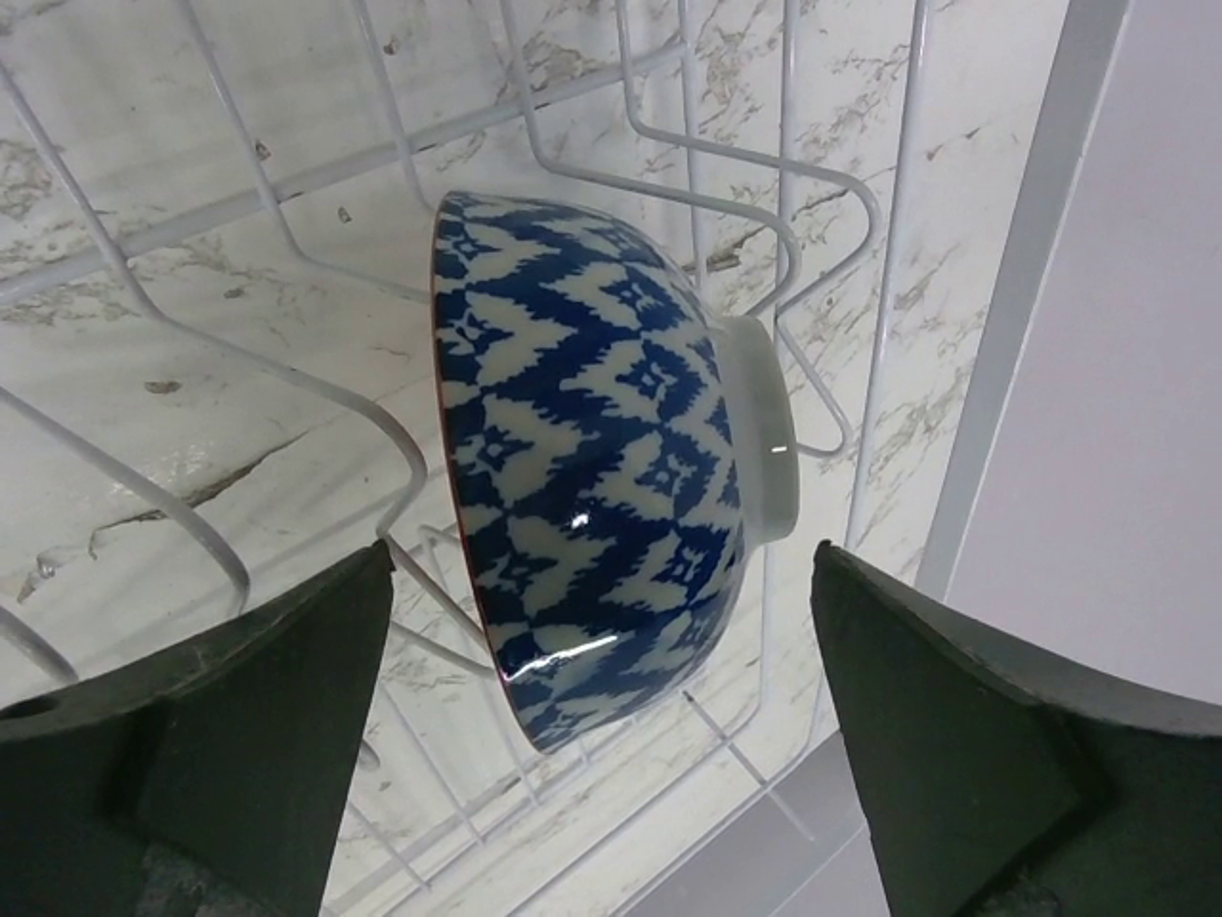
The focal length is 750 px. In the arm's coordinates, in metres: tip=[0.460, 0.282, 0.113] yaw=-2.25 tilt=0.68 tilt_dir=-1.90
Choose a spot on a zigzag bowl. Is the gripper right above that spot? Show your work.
Zigzag bowl: at (594, 480)
Spot straight below the gripper: (598, 564)
Error right in the image ≈ -0.012 m
Error up in the image ≈ 0.037 m
Image right, in the arm's axes = (cos(yaw), sin(yaw)) = (cos(-2.25), sin(-2.25)) = (-0.628, -0.778)
Image up, in the arm's axes = (-sin(yaw), cos(yaw)) = (0.778, -0.628)
Move = error right * image right + error up * image up = -0.012 * (-0.628, -0.778) + 0.037 * (0.778, -0.628) = (0.036, -0.014) m
Goal = tip + move = (0.460, 0.282) + (0.036, -0.014) = (0.496, 0.268) m
Length of the move = sqrt(0.036^2 + (-0.014)^2) = 0.039 m
Lined up (within 0.02 m)? 0.039 >= 0.02, so no
